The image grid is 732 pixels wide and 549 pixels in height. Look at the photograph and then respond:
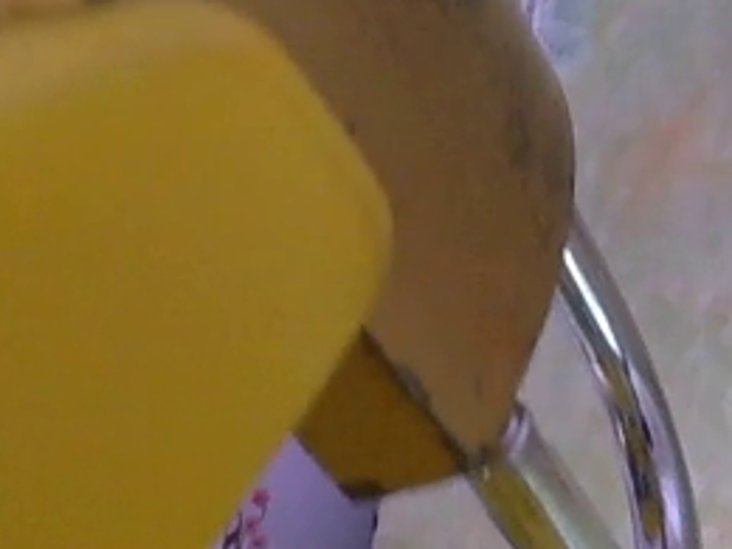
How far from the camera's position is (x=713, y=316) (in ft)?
1.225

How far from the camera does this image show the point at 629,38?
46.6 centimetres

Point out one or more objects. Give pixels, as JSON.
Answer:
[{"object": "shackle", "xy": [629, 482]}]

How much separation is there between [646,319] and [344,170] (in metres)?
0.383

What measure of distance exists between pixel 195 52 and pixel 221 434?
0.016 m

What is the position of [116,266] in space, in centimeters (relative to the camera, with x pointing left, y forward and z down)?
(0.9, 4.2, 0.0)

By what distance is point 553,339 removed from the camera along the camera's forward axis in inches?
18.83

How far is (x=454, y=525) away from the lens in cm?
54.0

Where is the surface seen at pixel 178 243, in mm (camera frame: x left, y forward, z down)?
(7, 43, -1)

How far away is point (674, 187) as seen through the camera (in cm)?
41.2

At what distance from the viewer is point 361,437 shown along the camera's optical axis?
0.062 meters

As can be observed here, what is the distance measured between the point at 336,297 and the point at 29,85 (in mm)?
15

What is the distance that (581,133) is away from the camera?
0.491 m

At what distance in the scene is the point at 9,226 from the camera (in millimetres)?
40

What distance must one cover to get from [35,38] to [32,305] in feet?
0.034
